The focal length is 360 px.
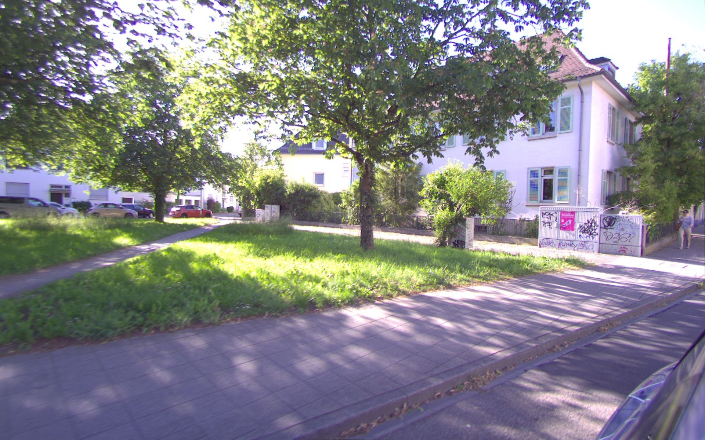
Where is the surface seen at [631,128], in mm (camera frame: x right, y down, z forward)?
(17464, -5188, 22448)

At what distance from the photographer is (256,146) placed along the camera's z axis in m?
37.3

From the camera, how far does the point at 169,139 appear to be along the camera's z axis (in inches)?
972

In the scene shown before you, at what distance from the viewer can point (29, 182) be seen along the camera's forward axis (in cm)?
3647

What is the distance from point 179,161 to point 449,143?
19.1m

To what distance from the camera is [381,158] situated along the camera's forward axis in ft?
33.6

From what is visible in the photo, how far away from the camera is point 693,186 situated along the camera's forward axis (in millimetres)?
18085

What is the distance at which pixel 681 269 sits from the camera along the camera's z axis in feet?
31.4

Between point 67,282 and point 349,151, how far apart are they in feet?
27.9

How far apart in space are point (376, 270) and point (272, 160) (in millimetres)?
31381

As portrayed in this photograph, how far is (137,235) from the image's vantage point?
570 inches

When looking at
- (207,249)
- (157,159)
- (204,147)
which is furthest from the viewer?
(204,147)

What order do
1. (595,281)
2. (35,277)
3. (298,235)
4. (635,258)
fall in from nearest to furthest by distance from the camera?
(35,277) → (595,281) → (635,258) → (298,235)

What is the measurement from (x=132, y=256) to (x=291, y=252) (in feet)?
12.6

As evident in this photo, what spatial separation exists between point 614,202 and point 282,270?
65.7ft

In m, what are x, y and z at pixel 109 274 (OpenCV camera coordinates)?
(-3.90, 0.92, 5.97)

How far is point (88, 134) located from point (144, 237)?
412cm

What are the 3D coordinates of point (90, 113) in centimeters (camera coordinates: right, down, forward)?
(-765, -292, 1082)

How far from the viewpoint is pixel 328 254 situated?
10.0 meters

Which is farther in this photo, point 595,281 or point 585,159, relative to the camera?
point 585,159

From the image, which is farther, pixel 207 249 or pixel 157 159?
pixel 157 159

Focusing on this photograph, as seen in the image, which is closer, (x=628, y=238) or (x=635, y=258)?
(x=635, y=258)

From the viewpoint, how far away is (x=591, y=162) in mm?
17007
